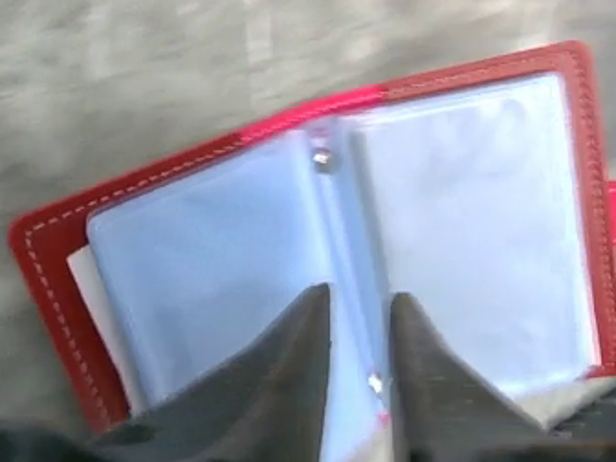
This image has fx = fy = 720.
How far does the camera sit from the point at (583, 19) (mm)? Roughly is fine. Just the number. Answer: 277
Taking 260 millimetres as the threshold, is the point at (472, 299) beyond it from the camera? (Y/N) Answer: N
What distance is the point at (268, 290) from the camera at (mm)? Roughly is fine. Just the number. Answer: 183
